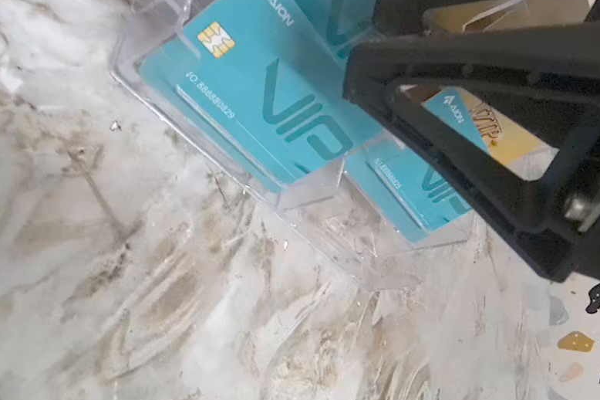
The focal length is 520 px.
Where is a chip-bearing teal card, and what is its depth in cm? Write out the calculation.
Position in the image: (245, 70)
Edges: (211, 137), (324, 43)
Size in the image = √((324 - 211)² + (137 - 43)²) = 147 px
True size ≈ 5.2 cm
Depth = focal length × true size / size in the image = 520 × 5.2 / 147 = 18.4 cm
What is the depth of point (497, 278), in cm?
50.3
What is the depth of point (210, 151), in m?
0.208
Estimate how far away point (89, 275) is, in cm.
16.5
